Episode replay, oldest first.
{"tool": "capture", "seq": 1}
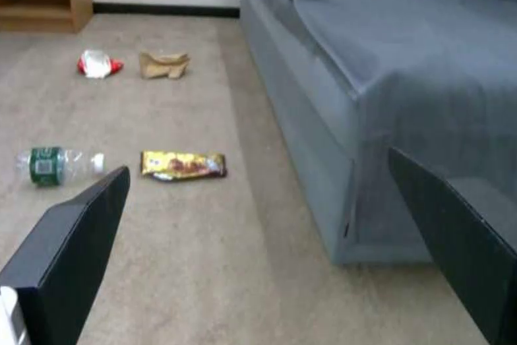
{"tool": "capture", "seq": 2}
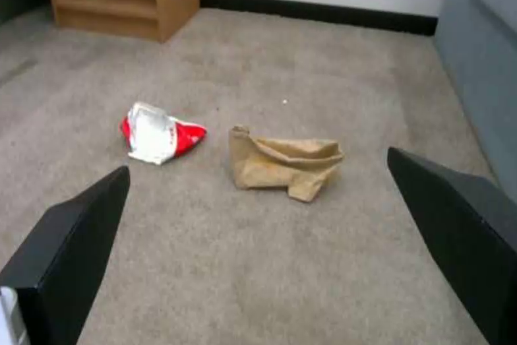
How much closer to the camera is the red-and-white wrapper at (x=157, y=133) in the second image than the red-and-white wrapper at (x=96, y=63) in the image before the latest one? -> 57.2 cm
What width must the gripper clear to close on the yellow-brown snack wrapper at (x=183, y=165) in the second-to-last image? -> 6.4 cm
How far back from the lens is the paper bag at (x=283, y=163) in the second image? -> 53.2 cm
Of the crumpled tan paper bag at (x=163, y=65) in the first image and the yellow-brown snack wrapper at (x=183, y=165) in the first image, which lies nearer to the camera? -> The yellow-brown snack wrapper
